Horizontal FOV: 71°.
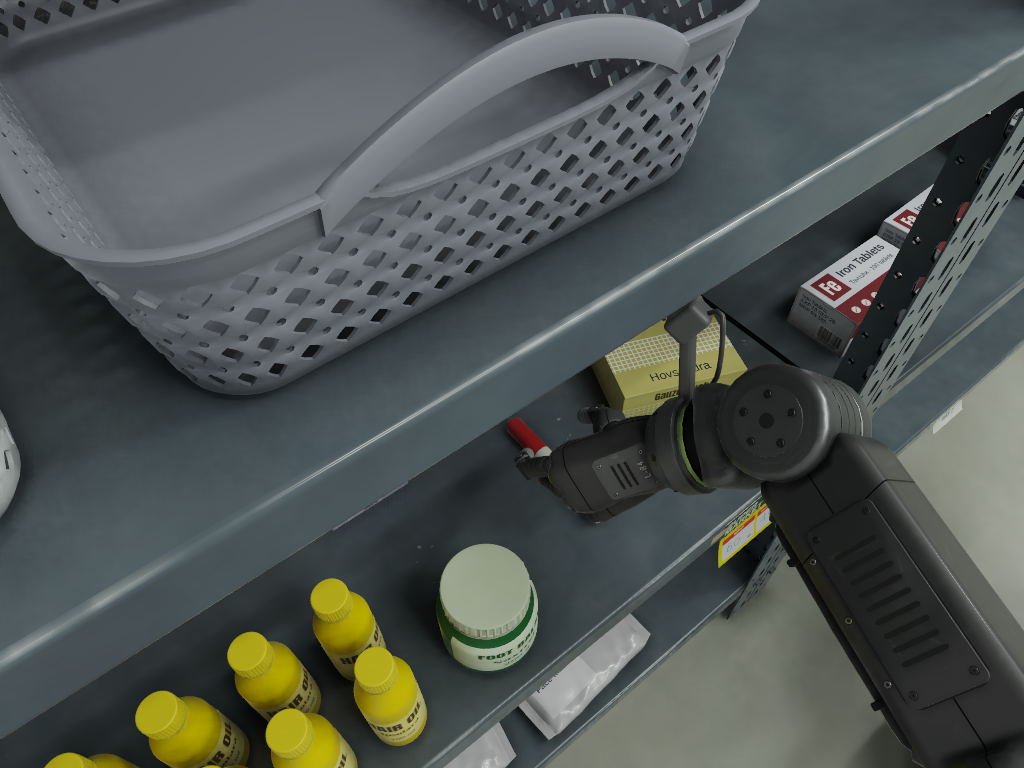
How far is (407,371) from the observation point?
25.3 cm

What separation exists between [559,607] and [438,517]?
0.458 ft

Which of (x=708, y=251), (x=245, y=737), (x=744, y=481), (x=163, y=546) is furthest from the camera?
(x=245, y=737)

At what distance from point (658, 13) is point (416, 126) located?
181 millimetres

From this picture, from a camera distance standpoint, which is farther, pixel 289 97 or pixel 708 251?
pixel 289 97

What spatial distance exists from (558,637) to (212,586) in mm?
422

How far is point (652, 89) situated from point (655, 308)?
0.287ft

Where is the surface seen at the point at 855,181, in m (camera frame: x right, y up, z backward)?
(0.167, 0.098, -0.350)

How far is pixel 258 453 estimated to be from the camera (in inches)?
9.17

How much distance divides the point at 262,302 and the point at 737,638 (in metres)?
1.05

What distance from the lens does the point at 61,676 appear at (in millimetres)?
211

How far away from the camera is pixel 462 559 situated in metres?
0.55

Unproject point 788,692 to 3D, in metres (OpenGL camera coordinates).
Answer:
(0.398, -0.444, -1.039)

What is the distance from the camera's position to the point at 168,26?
1.354 feet

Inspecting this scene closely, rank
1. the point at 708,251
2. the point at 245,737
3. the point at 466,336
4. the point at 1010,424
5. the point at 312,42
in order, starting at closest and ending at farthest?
the point at 466,336 → the point at 708,251 → the point at 312,42 → the point at 245,737 → the point at 1010,424

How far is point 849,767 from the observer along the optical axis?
0.98 metres

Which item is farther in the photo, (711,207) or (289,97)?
(289,97)

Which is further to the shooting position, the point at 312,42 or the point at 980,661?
the point at 312,42

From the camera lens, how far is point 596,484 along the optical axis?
0.49 m

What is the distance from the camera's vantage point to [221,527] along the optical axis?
0.22 metres

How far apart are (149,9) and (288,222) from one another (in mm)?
338

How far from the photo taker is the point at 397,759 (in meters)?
0.55

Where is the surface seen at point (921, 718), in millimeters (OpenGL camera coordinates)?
(192, -157, -339)
